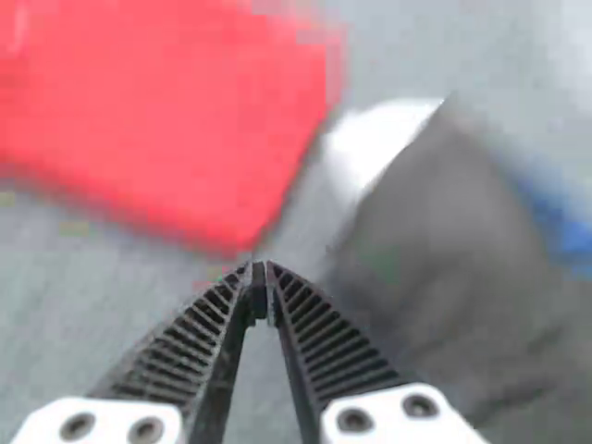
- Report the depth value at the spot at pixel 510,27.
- 45.5 cm
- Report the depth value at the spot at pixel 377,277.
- 19.5 cm
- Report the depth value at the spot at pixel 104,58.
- 21.3 cm
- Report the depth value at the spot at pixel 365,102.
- 29.9 cm
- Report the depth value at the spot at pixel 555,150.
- 41.0 cm
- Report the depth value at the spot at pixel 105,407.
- 7.4 cm
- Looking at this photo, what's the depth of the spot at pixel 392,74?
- 32.5 cm
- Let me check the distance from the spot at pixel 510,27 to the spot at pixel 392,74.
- 22.5 cm
